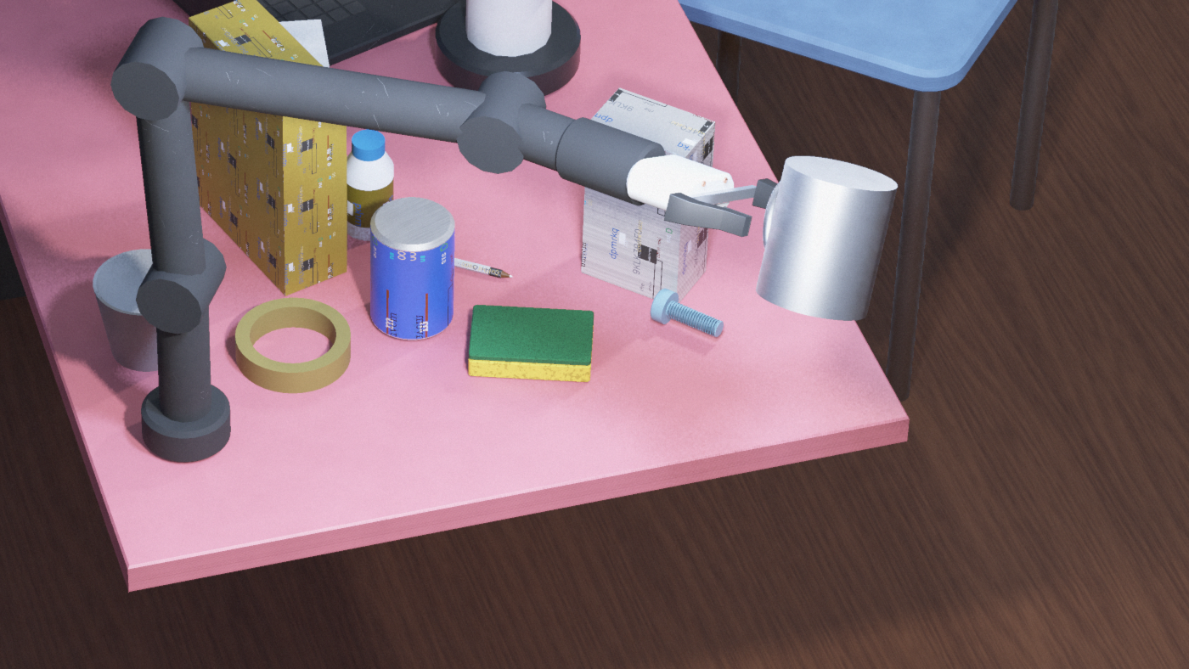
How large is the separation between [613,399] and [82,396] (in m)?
0.462

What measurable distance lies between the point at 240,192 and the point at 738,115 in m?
0.509

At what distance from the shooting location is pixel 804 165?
351.7cm

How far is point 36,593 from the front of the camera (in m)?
4.717

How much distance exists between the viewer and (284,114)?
143.43 inches

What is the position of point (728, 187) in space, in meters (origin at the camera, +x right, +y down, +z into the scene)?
(0.107, -0.118, 3.605)

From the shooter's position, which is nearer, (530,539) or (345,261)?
(345,261)

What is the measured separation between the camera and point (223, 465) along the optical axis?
385.8cm

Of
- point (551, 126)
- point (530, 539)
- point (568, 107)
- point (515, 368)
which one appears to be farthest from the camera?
point (530, 539)

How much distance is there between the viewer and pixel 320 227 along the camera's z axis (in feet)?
13.138

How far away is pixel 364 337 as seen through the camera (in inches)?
157.13

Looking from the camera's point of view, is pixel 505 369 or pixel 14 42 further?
pixel 14 42

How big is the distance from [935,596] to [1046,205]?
683 millimetres

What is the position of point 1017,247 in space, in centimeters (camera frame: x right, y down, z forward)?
(48.9, -10.1, 520.5)

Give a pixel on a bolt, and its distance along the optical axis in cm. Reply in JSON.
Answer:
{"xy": [682, 313], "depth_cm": 399.9}

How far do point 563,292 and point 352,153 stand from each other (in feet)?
0.744

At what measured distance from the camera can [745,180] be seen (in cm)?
417.8

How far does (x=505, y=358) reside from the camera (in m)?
3.939
